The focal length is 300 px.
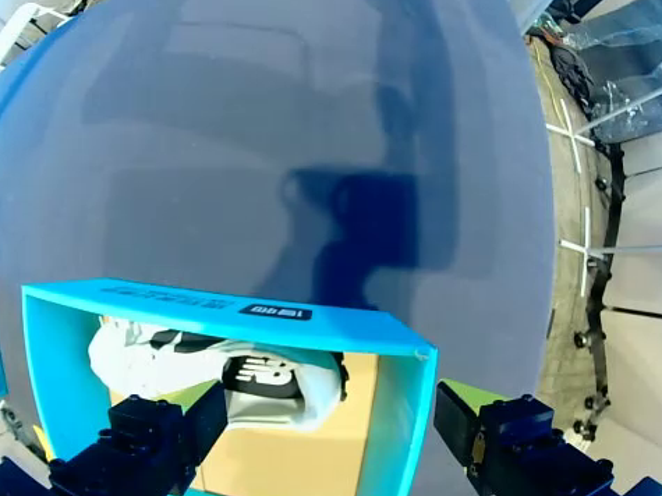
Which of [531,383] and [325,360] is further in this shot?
[531,383]

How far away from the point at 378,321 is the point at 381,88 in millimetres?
277

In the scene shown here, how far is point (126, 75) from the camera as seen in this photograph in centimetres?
32.6

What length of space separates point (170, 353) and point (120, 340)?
0.07 metres

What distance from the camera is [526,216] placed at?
1.049 ft

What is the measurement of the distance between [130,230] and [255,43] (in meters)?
0.30

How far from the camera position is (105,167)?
315 millimetres

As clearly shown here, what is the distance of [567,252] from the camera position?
3.636 ft

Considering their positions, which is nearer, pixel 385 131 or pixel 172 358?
pixel 172 358

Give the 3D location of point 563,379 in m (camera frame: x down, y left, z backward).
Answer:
(0.660, -1.232, -1.072)

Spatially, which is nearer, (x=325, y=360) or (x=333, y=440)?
(x=325, y=360)

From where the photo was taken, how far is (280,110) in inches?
12.69

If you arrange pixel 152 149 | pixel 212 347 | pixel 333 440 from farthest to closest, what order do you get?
pixel 152 149 > pixel 333 440 > pixel 212 347

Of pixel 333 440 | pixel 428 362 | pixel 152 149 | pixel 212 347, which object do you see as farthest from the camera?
pixel 152 149

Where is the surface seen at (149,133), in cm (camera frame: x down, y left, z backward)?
(-15.9, 24.0, -31.9)

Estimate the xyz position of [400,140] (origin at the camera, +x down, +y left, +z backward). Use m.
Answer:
(-0.127, -0.081, -0.322)

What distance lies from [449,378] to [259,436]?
23.6 cm

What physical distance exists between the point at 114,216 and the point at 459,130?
1.490ft

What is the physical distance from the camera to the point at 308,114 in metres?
0.32

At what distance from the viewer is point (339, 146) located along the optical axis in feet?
1.05

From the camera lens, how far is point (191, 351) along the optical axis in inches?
8.38

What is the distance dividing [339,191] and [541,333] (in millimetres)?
322

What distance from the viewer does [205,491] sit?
0.910ft
